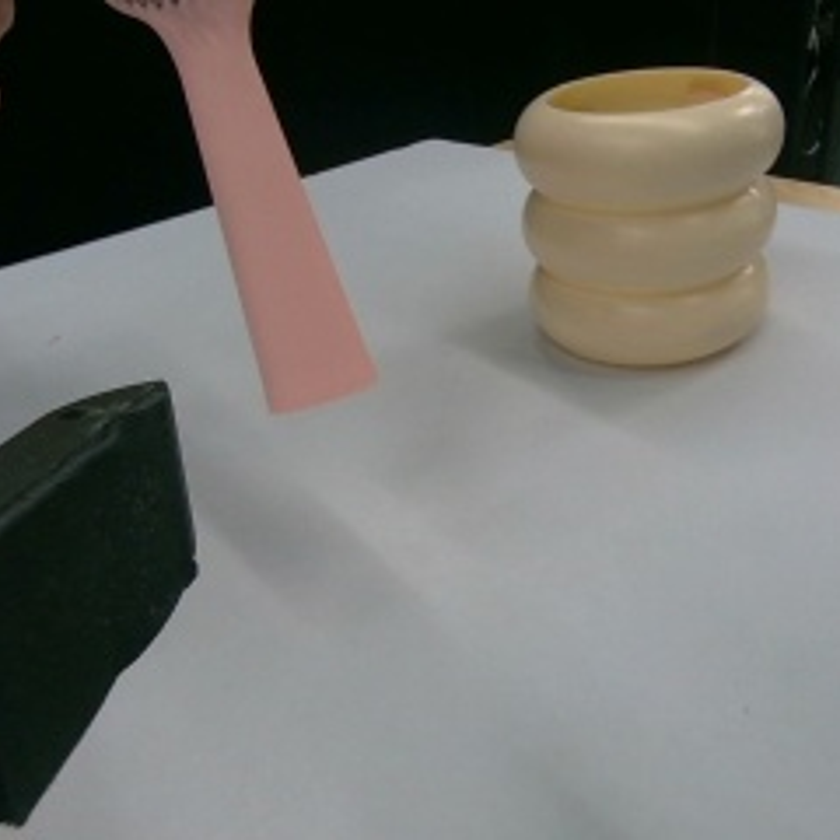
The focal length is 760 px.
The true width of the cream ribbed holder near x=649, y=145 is 9.8 cm.
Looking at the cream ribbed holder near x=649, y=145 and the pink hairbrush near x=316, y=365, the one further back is the cream ribbed holder.
